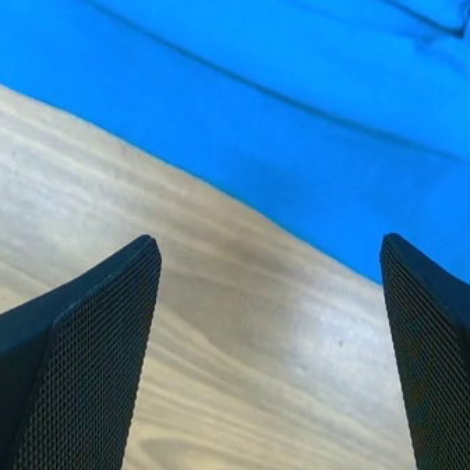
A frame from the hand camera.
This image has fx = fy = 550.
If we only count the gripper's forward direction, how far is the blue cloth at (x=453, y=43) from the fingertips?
~7.6 cm
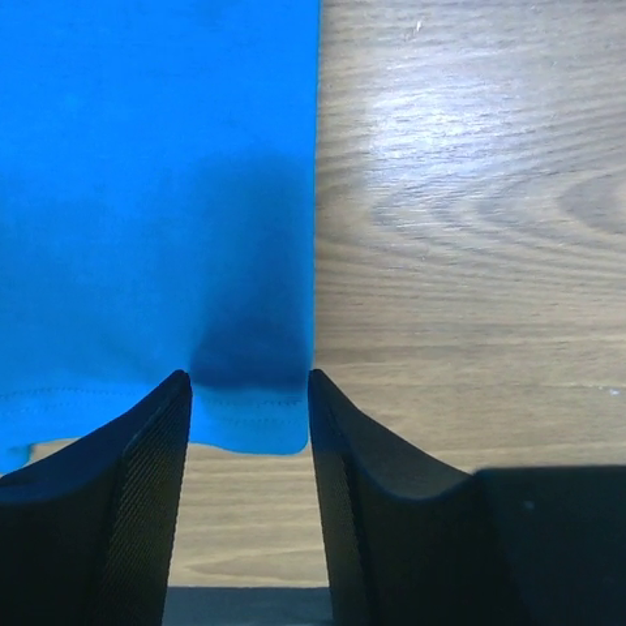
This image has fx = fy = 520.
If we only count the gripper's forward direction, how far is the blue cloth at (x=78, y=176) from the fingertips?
~2.6 cm
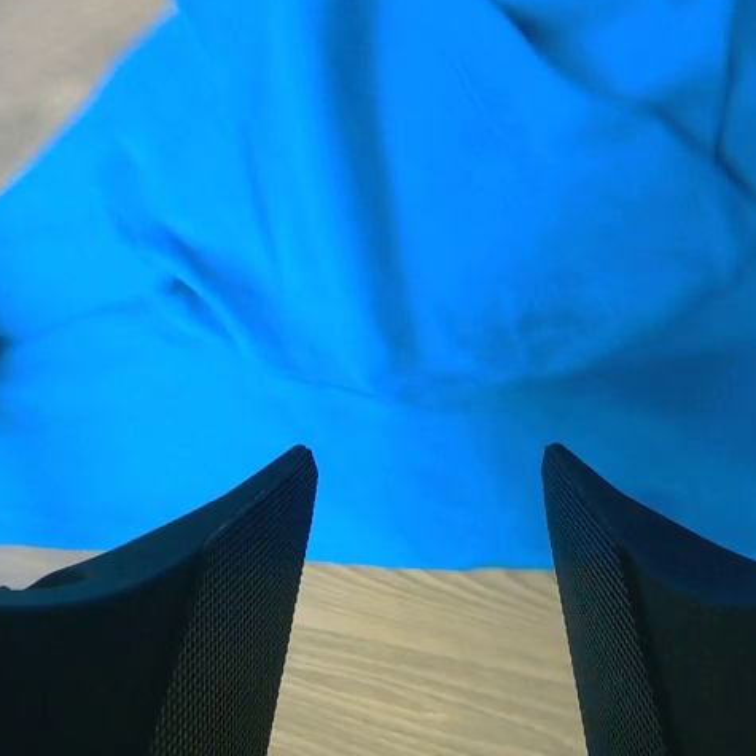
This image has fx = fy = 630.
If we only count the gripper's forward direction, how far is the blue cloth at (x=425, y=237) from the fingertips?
~6.8 cm
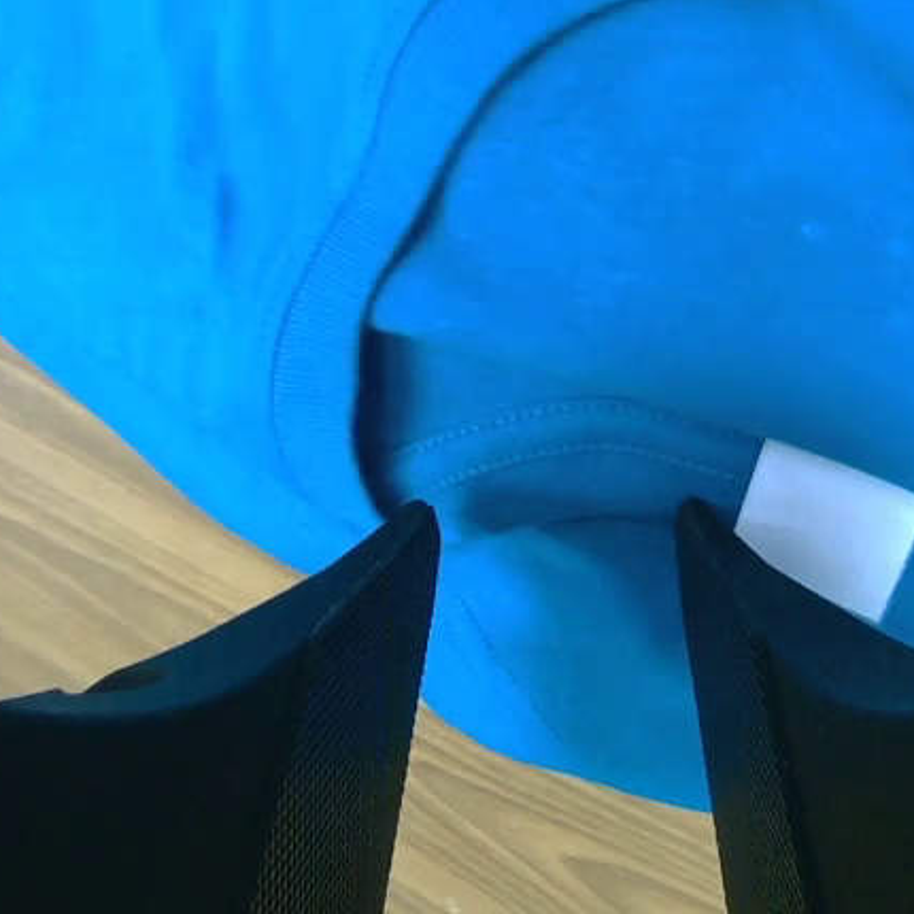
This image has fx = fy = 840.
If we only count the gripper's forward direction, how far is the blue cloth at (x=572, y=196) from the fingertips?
~3.1 cm
